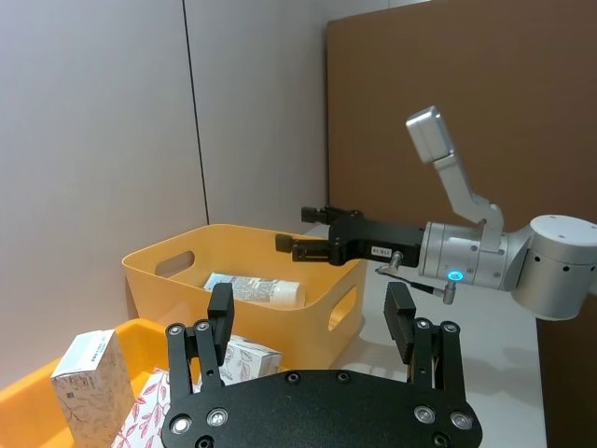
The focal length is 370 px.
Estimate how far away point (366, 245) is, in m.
0.38
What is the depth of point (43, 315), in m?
0.41
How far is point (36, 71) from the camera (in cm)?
37.8
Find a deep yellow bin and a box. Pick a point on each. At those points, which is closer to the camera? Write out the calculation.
Deep yellow bin: pixel (313, 333), depth: about 37.5 cm
Box: pixel (90, 377), depth: about 29.5 cm
Comparison: 29.5 < 37.5
Closer: box
